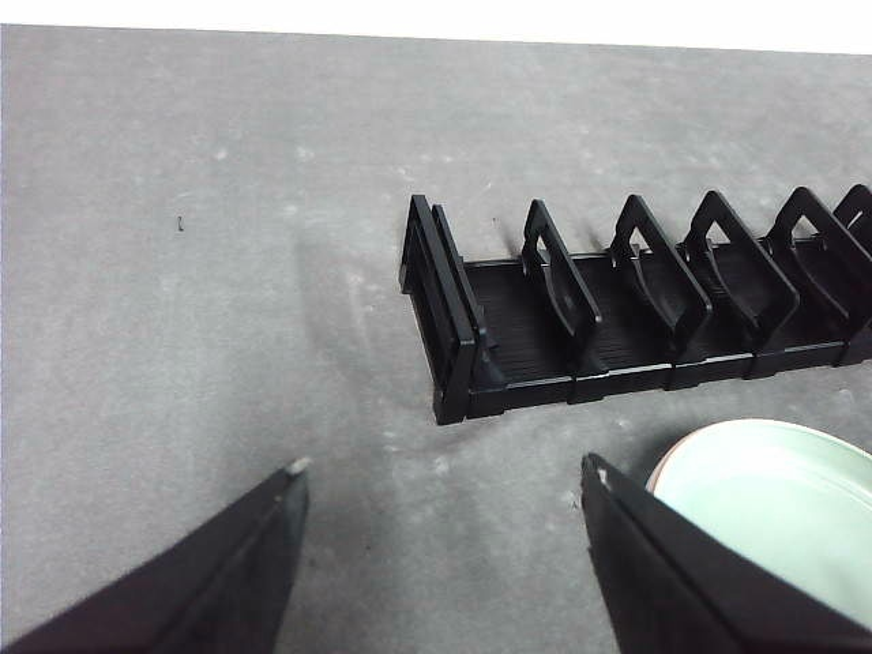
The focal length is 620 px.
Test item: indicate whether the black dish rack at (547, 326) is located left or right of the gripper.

Right

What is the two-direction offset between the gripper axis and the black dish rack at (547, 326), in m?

Right 0.067 metres; down 0.074 metres

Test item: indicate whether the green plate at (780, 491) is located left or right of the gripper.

Right

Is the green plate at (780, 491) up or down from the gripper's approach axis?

Down

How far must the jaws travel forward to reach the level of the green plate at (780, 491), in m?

0.211 metres

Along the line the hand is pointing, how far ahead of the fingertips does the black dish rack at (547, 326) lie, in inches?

11.3 inches

